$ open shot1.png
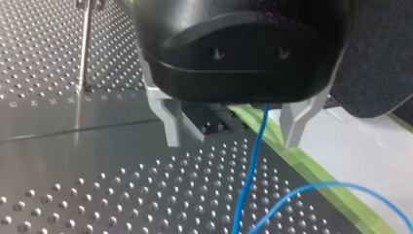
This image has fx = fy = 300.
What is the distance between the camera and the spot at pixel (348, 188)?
40.4 centimetres
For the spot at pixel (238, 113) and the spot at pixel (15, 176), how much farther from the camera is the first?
20.3 centimetres
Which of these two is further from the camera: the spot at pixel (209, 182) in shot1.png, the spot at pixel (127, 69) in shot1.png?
the spot at pixel (127, 69) in shot1.png
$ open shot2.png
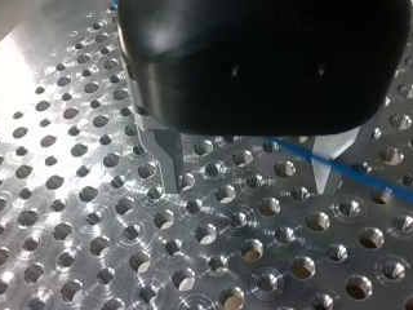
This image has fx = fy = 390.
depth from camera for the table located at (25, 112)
22.4 centimetres
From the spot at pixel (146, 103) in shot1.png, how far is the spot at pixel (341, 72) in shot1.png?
43.8 centimetres
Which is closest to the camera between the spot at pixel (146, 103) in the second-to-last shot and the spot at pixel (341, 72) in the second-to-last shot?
the spot at pixel (146, 103) in the second-to-last shot
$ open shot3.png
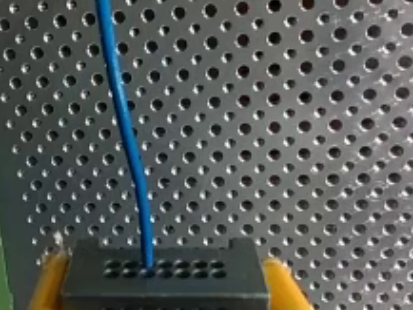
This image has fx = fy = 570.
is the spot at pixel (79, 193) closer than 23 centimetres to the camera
nope
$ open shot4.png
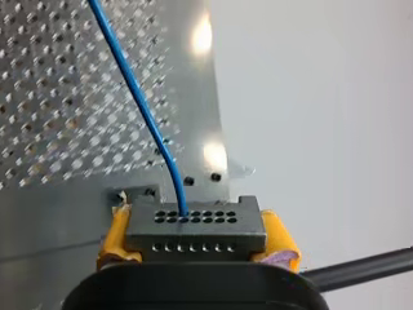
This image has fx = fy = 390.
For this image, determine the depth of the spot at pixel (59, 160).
37.3 centimetres
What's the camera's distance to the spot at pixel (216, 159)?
41.3 centimetres
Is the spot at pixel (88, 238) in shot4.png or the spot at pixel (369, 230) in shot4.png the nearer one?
the spot at pixel (88, 238) in shot4.png
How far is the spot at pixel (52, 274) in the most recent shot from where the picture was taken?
37.2 centimetres
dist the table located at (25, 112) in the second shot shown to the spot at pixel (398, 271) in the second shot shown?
20.1 centimetres
